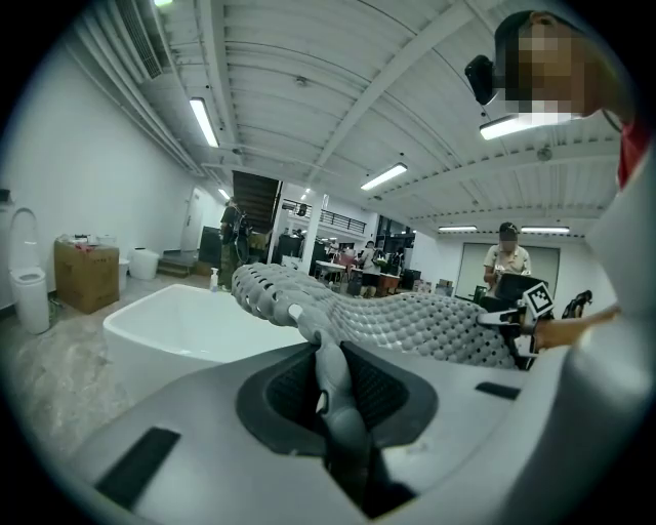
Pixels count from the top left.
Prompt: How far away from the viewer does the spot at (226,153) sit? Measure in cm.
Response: Approximately 264.8 centimetres

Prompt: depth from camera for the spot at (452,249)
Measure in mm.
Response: Approximately 4801 millimetres

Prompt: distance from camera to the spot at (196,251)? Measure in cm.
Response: Approximately 419.0 centimetres

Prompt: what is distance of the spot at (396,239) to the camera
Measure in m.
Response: Approximately 5.570 metres

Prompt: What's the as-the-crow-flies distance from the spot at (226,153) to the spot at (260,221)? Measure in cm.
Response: Approximately 228.6 centimetres

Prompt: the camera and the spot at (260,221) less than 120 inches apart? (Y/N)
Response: N

